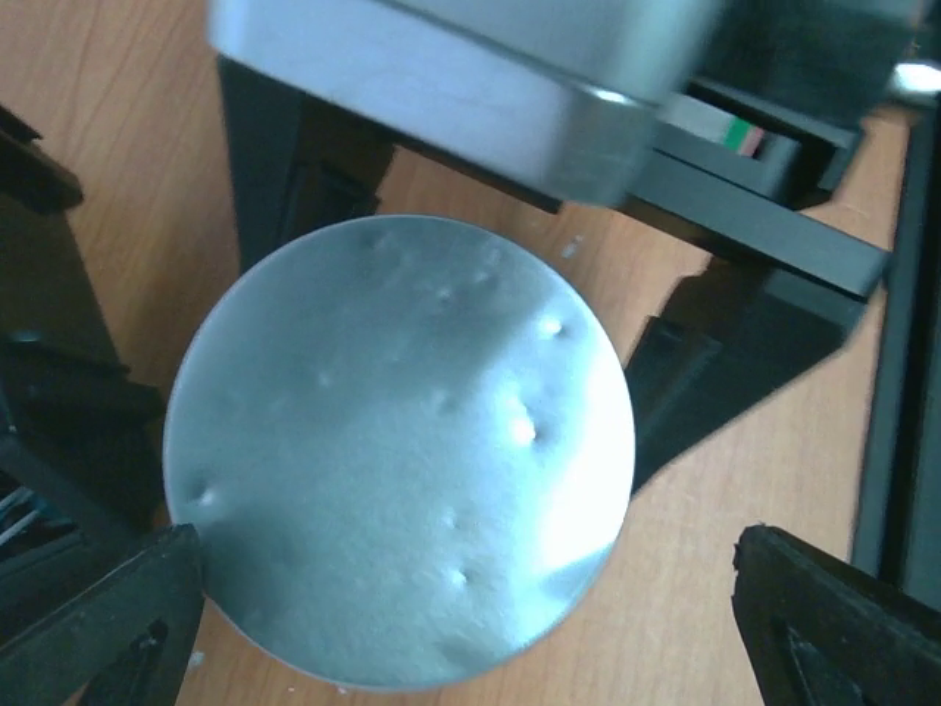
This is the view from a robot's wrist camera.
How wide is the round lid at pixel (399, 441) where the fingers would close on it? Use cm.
approx. 8.0 centimetres

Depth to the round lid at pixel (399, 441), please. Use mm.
approx. 101 millimetres

